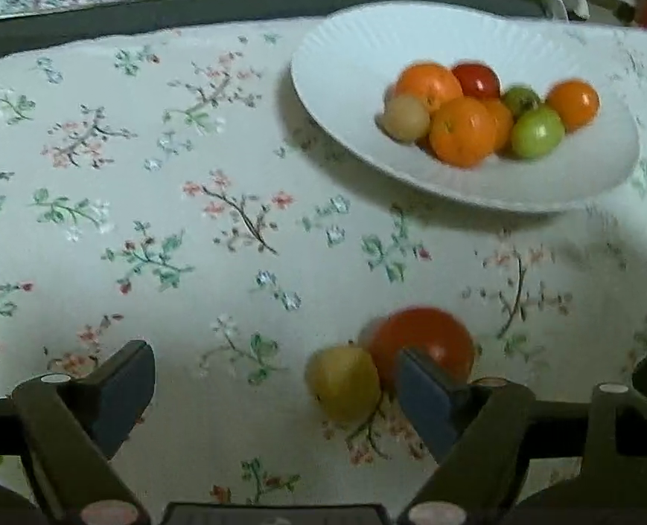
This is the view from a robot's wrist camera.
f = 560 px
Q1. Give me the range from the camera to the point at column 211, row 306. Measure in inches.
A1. 9.2 in

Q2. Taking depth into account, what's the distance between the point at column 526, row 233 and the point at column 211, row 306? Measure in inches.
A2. 6.4 in

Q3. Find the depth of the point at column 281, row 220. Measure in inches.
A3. 10.6 in

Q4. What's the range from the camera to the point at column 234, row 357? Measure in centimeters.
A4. 21.8 cm

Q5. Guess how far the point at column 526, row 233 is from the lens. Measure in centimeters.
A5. 27.6 cm

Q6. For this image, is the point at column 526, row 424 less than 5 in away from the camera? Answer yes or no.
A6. Yes

